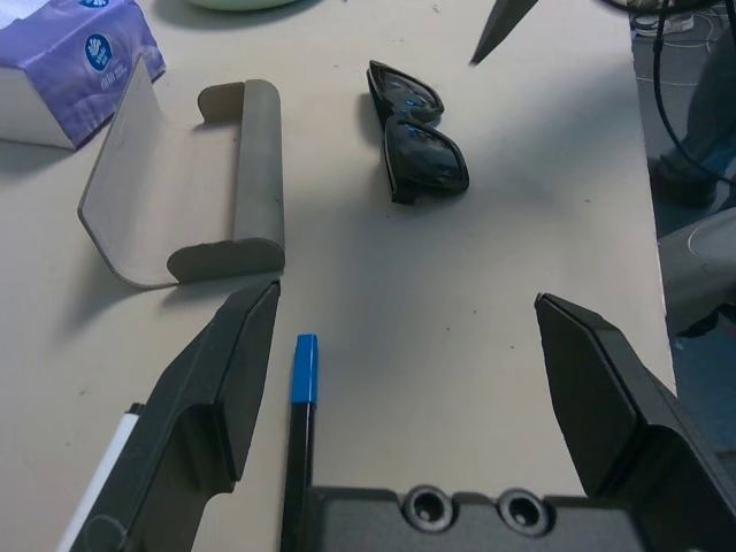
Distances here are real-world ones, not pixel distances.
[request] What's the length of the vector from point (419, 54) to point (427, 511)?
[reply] Close to 40.0 centimetres.
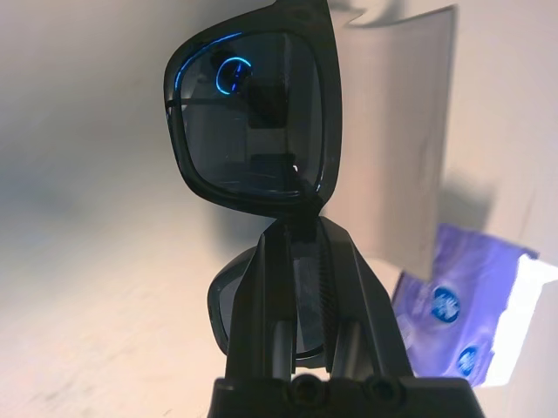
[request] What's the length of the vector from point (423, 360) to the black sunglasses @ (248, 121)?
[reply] Close to 24.2 centimetres.
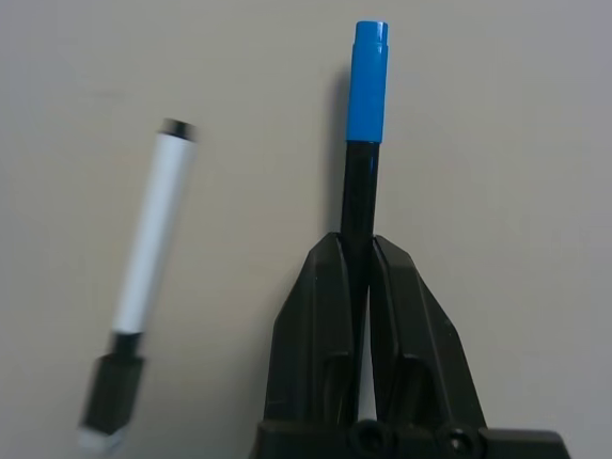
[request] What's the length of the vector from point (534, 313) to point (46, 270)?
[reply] Close to 17.9 centimetres.
